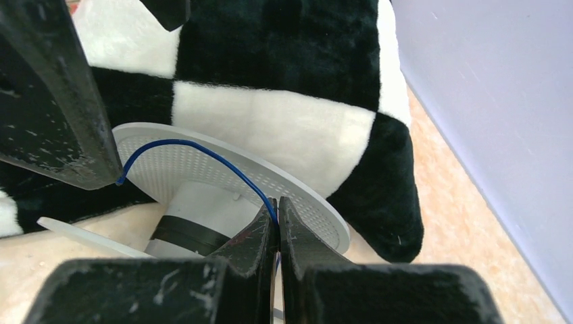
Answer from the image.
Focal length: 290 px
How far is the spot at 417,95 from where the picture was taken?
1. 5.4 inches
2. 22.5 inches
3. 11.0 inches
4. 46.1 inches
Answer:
2
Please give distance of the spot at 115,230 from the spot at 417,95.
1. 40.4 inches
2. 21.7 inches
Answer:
2
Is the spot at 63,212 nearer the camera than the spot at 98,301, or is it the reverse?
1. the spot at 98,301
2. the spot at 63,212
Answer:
1
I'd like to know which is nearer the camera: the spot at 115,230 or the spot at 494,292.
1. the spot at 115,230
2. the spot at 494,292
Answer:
1
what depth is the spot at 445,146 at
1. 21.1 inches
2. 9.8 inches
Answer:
1
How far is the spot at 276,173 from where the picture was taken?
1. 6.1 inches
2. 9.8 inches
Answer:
1
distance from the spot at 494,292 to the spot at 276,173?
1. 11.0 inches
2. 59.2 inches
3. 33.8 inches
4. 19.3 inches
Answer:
4
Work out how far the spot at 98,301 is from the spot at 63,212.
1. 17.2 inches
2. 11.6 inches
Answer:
2
